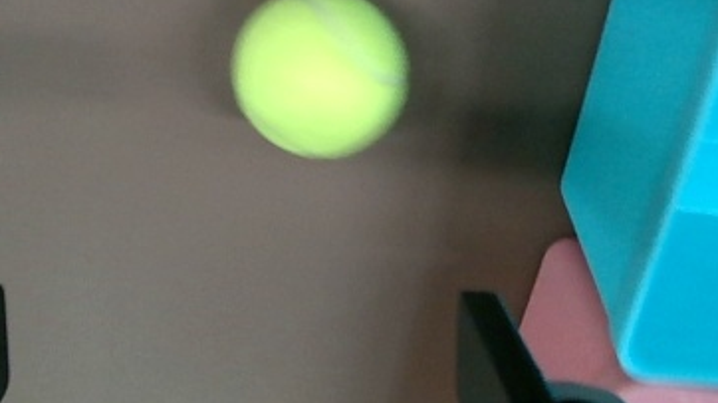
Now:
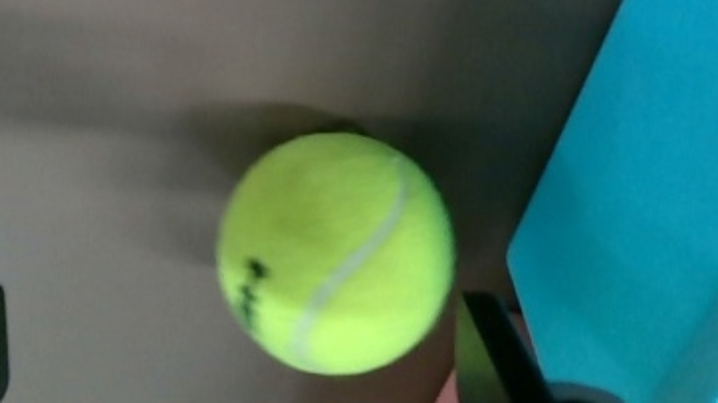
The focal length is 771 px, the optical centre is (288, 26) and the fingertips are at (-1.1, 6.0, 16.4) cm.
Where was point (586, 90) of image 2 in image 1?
[595, 68]
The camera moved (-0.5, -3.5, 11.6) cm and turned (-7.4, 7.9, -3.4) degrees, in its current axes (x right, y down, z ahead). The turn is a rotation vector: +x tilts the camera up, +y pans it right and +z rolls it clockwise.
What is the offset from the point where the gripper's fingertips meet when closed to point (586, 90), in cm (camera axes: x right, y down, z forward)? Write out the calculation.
In image 1: (595, 68)
Lens distortion: small
With the camera's turn undone = (595, 68) rotated by (7.4, -7.9, 3.4) degrees = (477, -17)
Shift in x = 477 - 586 = -109 px
Pixels from centre = 477 - 288 = 189 px
Depth = (focal length × move right - pixels from centre × move ahead) / shift = (771 × (-0.5) - 189 × 11.6) / (-109) = (-385.5 - 2192.4) / (-109) = -2577.9 / (-109) = 23.7 cm
Right of the camera = (x - centre x) × depth / focal length = (586 - 288) × 23.7 / 771 = 9.2 cm
Down from the camera = (y - centre y) × depth / focal length = (90 - 26) × 23.7 / 771 = 2.0 cm
Offset = (right, down, depth) - fingertips = (9.2, 2.0, 23.7) - (-1.1, 6.0, 16.4) = (10.3, -4.0, 7.3) cm
Between the fingers? no
